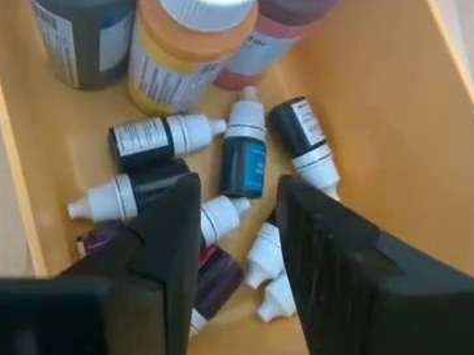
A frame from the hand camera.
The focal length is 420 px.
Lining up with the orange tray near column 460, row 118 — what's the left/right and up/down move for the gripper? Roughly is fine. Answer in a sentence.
Along its own axes, the gripper should go toward the orange tray near column 460, row 118 by 75mm to the right and 12mm up.

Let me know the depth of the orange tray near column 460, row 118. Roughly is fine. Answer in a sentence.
The orange tray near column 460, row 118 appears at a camera distance of 136mm.

